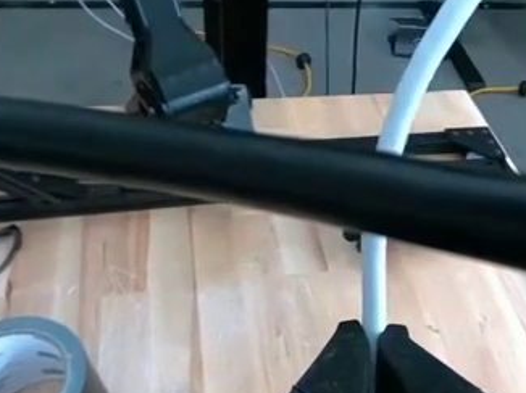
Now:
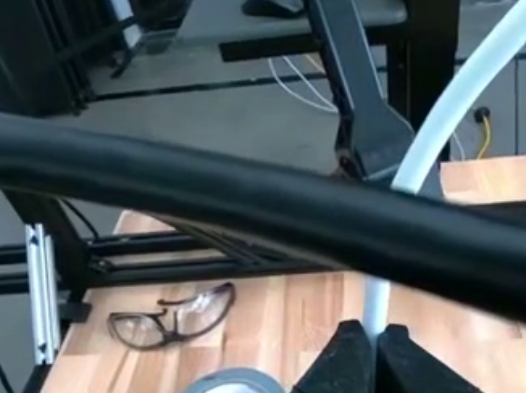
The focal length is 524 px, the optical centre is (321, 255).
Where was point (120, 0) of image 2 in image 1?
out of view
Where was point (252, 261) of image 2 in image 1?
[41, 200]
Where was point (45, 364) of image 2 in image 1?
out of view
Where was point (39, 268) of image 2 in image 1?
out of view
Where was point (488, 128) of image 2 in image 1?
[309, 73]
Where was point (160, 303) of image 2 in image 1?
out of view
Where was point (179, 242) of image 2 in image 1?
out of view
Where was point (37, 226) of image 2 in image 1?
out of view
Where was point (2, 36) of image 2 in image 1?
out of view
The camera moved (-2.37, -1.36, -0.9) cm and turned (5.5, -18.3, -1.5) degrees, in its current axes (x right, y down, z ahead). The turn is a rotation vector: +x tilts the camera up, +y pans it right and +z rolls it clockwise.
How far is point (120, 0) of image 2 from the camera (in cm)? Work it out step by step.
Same point in image 1: out of view, so can't triangulate
Estimated depth ≈ 278.0 cm
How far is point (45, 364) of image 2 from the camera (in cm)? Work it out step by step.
Same point in image 1: out of view, so can't triangulate
Estimated depth ≈ 56.2 cm
